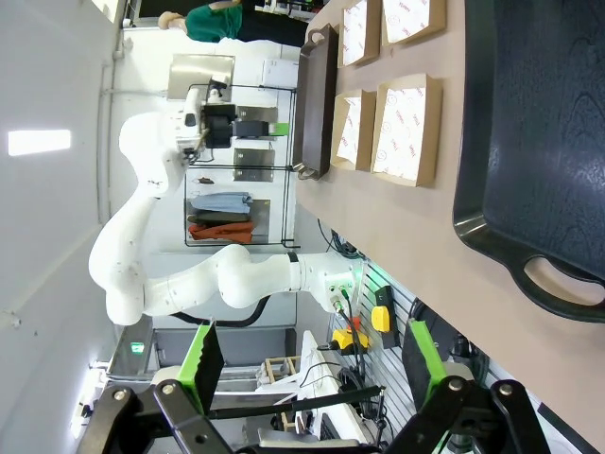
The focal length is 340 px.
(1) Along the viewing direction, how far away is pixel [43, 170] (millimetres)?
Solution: 2205 mm
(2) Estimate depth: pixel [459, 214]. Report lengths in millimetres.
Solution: 329 mm
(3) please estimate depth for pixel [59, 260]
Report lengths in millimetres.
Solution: 2535 mm
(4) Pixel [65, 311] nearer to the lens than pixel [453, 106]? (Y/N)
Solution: N
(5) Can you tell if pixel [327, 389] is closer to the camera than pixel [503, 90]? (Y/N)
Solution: N
